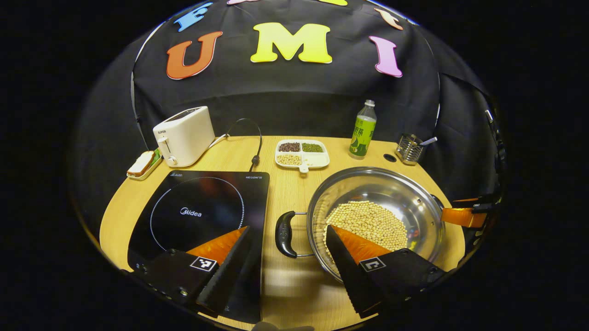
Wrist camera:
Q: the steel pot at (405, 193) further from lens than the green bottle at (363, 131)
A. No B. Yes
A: A. No
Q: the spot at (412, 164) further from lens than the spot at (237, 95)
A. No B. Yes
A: A. No
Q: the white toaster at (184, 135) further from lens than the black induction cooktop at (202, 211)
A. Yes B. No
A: A. Yes
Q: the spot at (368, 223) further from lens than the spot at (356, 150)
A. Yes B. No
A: B. No
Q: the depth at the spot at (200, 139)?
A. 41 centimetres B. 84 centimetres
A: A. 41 centimetres
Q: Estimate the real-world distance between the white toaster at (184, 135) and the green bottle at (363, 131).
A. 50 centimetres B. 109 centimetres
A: A. 50 centimetres
